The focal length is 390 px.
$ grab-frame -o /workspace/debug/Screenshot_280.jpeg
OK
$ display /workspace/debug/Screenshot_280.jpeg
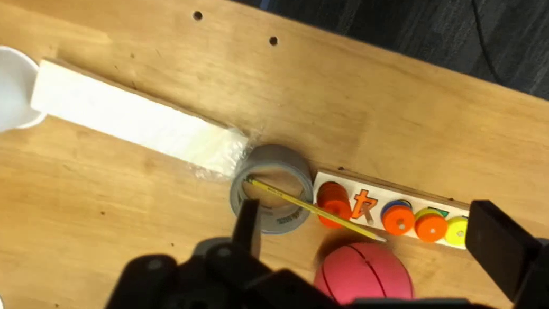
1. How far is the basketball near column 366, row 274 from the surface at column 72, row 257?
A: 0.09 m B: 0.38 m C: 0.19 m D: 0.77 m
B
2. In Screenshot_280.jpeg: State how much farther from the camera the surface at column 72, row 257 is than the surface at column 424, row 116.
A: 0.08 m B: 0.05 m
A
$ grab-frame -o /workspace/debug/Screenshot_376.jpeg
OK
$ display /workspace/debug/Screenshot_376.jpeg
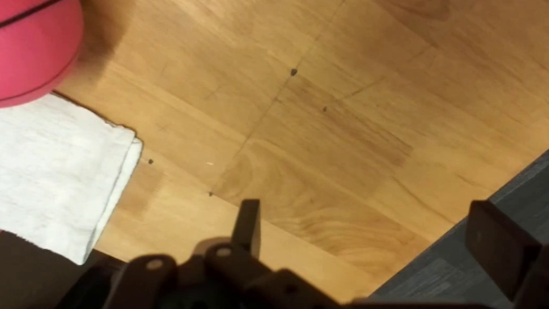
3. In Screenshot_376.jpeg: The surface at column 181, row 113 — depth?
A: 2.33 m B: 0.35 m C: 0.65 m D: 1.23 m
B
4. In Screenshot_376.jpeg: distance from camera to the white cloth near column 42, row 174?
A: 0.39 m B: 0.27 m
A
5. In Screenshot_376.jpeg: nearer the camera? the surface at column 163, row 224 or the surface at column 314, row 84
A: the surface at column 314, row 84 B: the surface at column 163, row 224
A
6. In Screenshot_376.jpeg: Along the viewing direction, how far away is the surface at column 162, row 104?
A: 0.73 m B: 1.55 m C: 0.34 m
C
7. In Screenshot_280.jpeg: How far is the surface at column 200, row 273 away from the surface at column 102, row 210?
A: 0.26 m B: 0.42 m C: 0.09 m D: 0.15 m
B
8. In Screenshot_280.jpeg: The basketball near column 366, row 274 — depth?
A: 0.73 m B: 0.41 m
B
